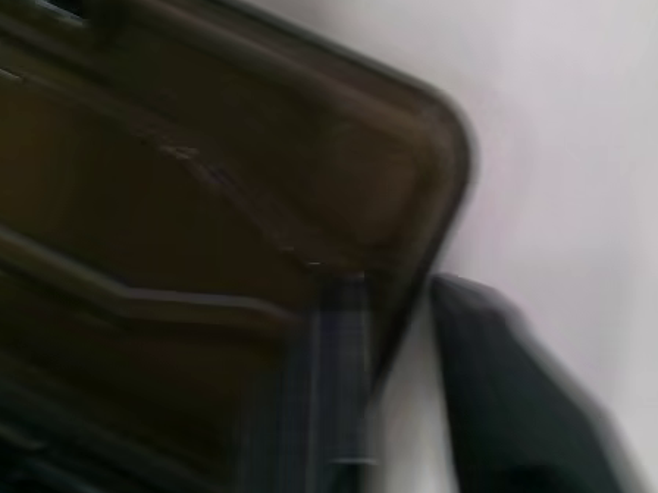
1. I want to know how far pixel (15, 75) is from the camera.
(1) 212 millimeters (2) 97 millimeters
2
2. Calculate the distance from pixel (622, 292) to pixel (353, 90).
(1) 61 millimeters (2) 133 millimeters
1
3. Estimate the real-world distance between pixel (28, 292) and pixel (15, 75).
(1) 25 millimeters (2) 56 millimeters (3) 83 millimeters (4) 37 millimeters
4
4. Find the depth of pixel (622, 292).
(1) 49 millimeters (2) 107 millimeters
2
